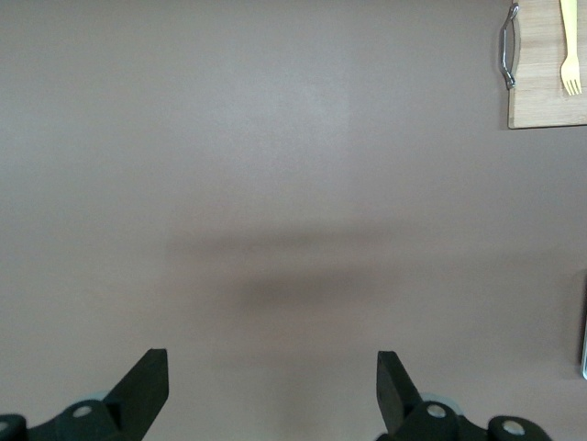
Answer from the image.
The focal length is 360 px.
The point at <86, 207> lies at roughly 57.8 centimetres from the camera.
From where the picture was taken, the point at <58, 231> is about 58.5 centimetres away.
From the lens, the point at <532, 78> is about 54.3 centimetres away.
